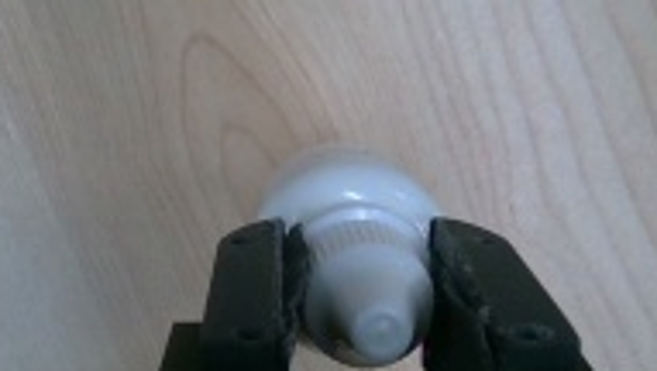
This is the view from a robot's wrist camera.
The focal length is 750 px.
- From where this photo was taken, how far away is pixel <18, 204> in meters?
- 0.174m
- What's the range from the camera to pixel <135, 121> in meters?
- 0.173m
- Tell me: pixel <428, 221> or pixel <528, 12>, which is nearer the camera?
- Pixel <428, 221>
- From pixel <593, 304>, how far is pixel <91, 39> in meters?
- 0.133m
